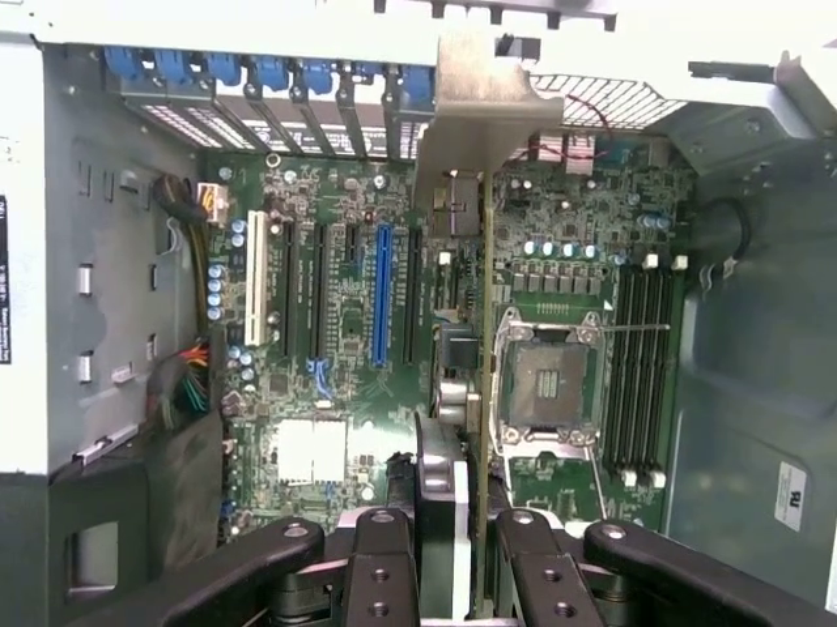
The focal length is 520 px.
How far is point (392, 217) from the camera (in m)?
0.339
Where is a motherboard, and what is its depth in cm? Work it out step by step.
Position in the image: (347, 307)
Edges: (226, 346), (677, 334)
Apparent size = sqrt((677 - 226)**2 + (346 - 334)**2) = 451 px
Actual size ~ 30.6 cm
Depth = focal length * actual size / apparent size = 520 * 30.6 / 451 = 35.3 cm
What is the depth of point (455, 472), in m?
0.124
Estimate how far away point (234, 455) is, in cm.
35.0
